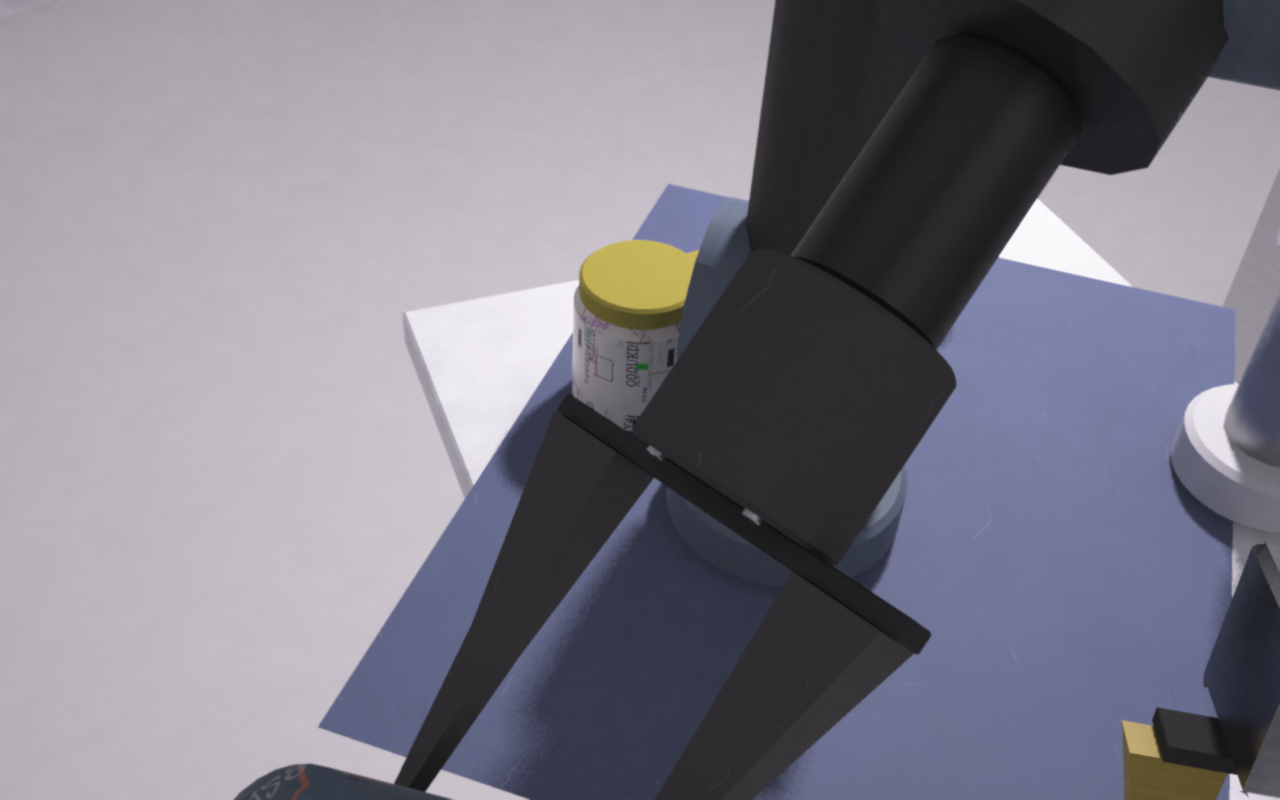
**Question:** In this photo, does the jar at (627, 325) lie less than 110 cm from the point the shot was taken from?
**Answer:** yes

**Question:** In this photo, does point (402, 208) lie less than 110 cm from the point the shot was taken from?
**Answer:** no

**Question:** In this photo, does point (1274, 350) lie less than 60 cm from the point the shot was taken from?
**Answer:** no

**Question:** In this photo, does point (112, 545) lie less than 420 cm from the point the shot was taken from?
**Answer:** yes

